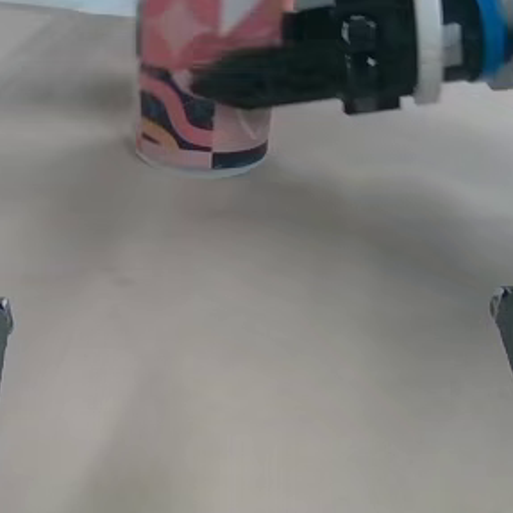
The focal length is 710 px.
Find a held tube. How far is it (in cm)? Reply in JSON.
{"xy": [217, 29], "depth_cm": 31.3}
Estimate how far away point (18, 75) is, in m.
0.458
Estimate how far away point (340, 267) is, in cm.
31.1
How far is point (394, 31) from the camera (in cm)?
30.4
